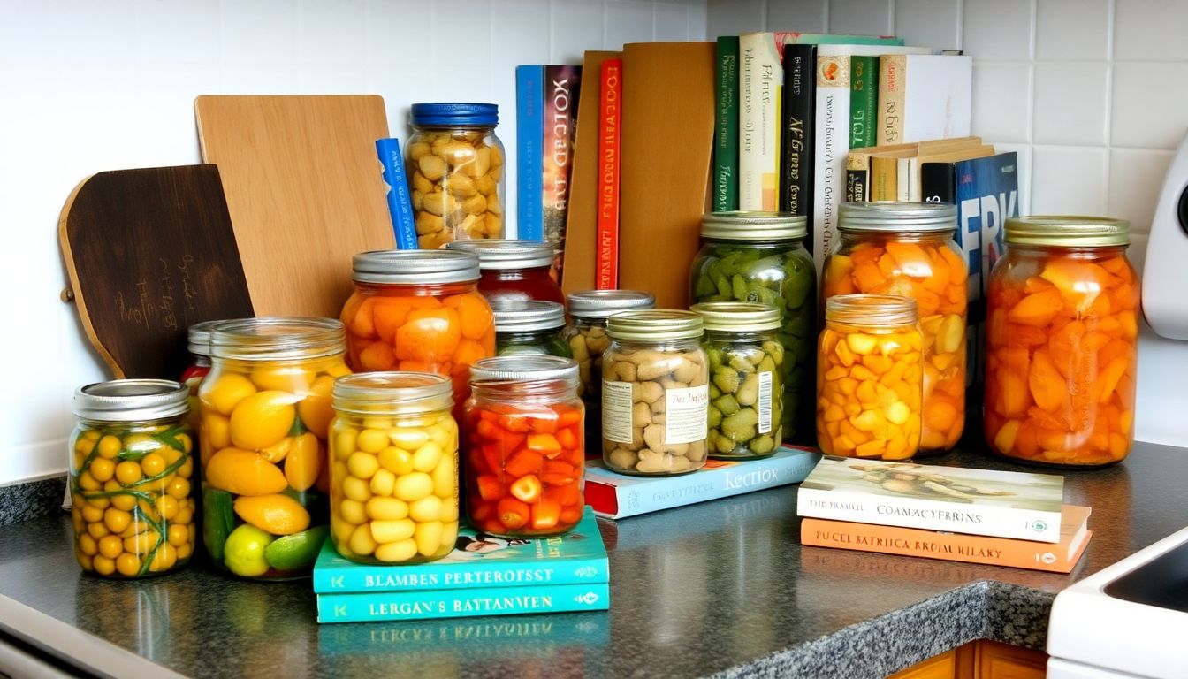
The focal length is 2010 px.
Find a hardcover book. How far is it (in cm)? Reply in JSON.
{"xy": [934, 497], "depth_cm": 134.2}
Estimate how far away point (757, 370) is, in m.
1.475
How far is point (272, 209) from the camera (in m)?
1.528
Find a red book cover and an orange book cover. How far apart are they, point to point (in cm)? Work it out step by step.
Red book cover: pixel (610, 174), depth ≈ 176.3 cm
Orange book cover: pixel (957, 542), depth ≈ 132.9 cm
Offset across the image ≈ 35.9 cm
Depth offset = 176.3 - 132.9 = 43.4 cm
Straight-line distance = sqrt(offset across the image^2 + depth offset^2) = sqrt(35.9^2 + 43.4^2) = 56.3 cm
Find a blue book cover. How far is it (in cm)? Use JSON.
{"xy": [477, 564], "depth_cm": 123.6}
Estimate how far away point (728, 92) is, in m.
1.692
